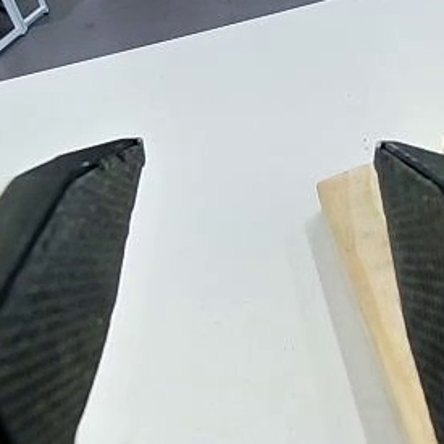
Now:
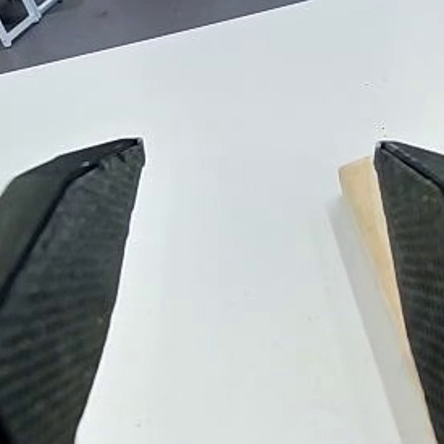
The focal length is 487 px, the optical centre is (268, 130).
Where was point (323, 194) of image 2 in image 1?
[302, 211]
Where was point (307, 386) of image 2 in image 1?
[279, 428]
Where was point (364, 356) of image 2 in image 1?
[342, 391]
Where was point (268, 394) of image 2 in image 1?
[237, 438]
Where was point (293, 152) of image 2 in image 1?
[271, 166]
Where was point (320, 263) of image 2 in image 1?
[297, 287]
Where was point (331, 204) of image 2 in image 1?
[310, 221]
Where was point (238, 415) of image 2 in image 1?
out of view
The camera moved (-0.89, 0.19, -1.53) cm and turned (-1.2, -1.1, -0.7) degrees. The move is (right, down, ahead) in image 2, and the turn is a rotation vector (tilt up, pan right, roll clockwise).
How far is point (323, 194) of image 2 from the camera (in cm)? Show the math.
In image 1: (302, 211)
Lens distortion: small
Without the rotation = (302, 211) rotated by (1.2, 1.1, 0.7) degrees = (310, 201)
Disparity in x = 310 - 323 = -13 px
Pixels from centre = 310 - 268 = 42 px
Depth = (focal length * move right - pixels from centre * move ahead) / disparity = (487 * (-0.89) - 42 * (-1.53)) / (-13) = (-433.43 - (-64.26)) / (-13) = -369.17 / (-13) = 28.4 cm
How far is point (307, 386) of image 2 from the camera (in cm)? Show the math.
In image 1: (279, 428)
Lens distortion: small
Without the rotation = (279, 428) rotated by (1.2, 1.1, 0.7) degrees = (285, 414)
Disparity in y = 414 - 386 = 28 px
Pixels from centre = 414 - 130 = 284 px
Depth = (focal length * move down - pixels from centre * move ahead) / disparity = (487 * 0.19 - 284 * (-1.53)) / 28 = (92.53 - (-434.52)) / 28 = 527.05 / 28 = 18.8 cm
